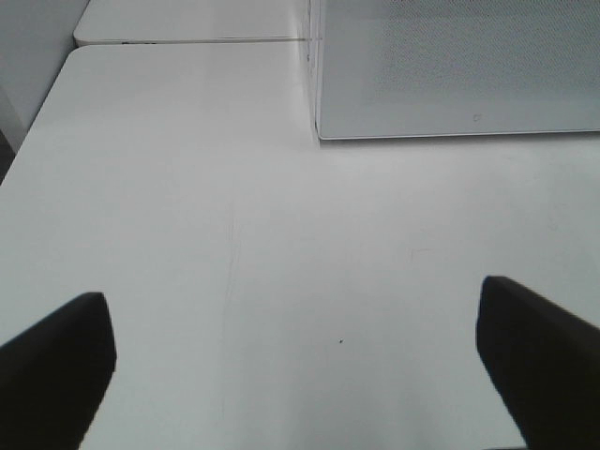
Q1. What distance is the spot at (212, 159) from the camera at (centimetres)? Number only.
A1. 52.6

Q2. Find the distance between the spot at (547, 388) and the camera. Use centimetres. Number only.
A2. 9.3

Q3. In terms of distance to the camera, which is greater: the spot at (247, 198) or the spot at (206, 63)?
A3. spot at (206, 63)

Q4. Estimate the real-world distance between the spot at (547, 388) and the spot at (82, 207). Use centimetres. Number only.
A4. 47.3

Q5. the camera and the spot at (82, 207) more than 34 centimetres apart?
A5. yes

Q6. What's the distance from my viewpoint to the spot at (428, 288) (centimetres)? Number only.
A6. 41.0

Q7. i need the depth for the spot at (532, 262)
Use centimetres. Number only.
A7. 42.8

